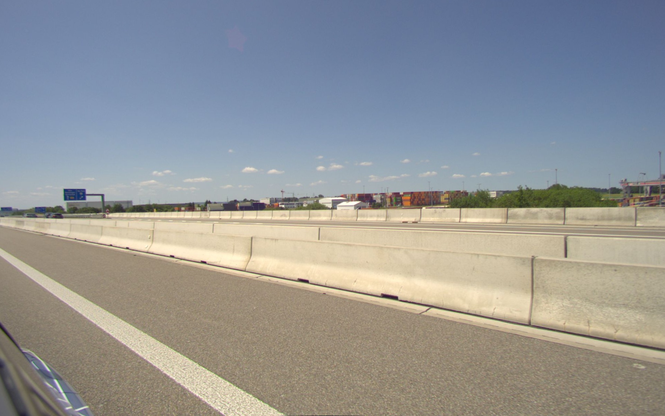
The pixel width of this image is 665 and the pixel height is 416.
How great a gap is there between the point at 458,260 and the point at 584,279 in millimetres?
1441

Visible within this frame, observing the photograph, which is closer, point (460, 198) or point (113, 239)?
point (113, 239)

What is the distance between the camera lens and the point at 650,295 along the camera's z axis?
3.62 metres

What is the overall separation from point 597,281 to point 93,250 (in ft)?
51.6

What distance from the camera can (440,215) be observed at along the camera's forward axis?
28.7 m

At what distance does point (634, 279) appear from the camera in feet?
12.2

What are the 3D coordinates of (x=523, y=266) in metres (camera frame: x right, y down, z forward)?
(2.49, 0.74, 4.38)

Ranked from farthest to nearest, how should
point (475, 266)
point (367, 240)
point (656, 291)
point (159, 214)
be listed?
point (159, 214), point (367, 240), point (475, 266), point (656, 291)

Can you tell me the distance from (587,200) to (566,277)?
2918 inches

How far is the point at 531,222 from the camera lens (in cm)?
2369

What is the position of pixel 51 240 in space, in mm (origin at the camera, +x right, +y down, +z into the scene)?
(-15997, 1874, 20037)

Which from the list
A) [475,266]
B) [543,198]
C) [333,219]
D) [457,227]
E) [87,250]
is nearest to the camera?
[475,266]

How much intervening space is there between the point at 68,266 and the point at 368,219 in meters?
26.6

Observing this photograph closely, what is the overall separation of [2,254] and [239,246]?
36.7 ft

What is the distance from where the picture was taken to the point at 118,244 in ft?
47.0

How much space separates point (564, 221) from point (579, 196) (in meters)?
51.7

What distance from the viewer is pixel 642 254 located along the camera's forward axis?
17.8ft

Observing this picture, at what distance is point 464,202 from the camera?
73117 mm

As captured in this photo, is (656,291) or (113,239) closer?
(656,291)

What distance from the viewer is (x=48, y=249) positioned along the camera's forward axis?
1474 cm

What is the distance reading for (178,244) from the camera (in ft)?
35.5

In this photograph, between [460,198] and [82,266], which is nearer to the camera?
[82,266]

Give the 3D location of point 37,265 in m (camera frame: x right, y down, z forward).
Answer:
(-8.49, 1.66, 10.13)
